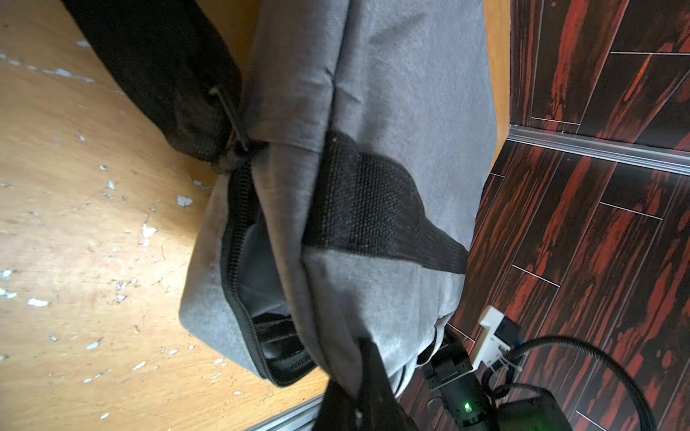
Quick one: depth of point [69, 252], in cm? 12.3
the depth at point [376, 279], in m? 0.092
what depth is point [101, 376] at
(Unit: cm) 15.5
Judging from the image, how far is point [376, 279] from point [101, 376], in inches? 7.7
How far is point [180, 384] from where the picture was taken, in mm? 200
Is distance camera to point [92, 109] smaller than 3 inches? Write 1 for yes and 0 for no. 0
